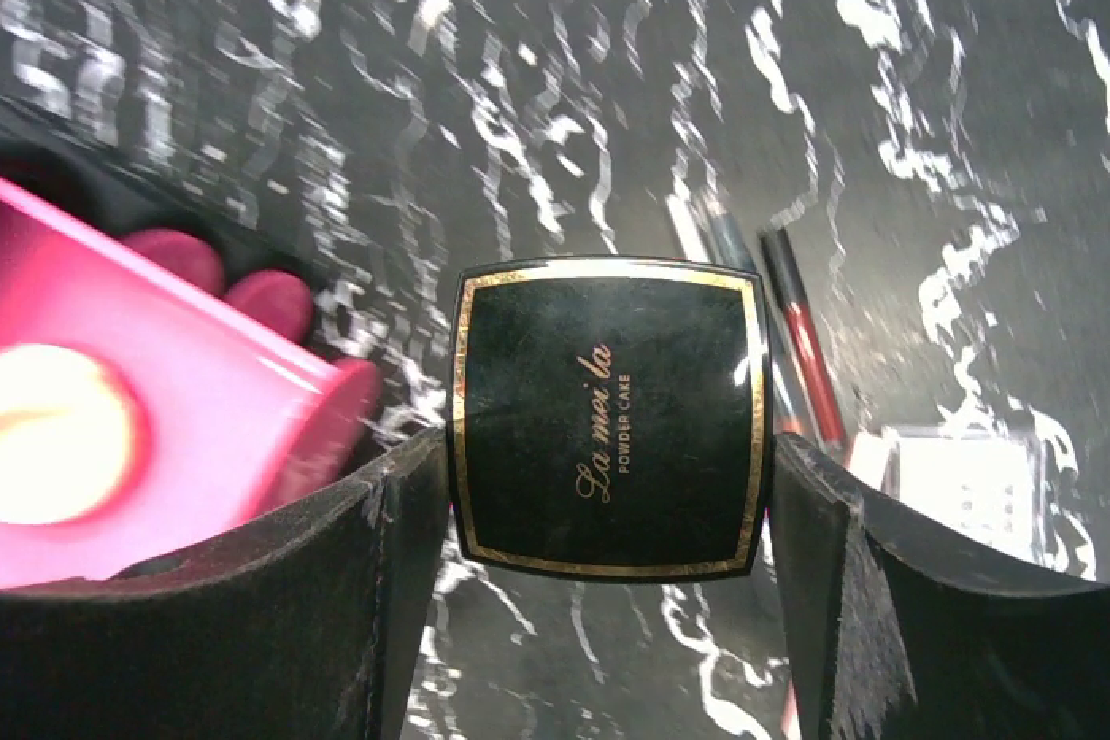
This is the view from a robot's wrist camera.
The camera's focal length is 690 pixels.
Jaw opening for the compact located at <607, 439>?
[A] 0.032 metres
[B] 0.009 metres
[C] 0.017 metres
[D] 0.062 metres
-> D
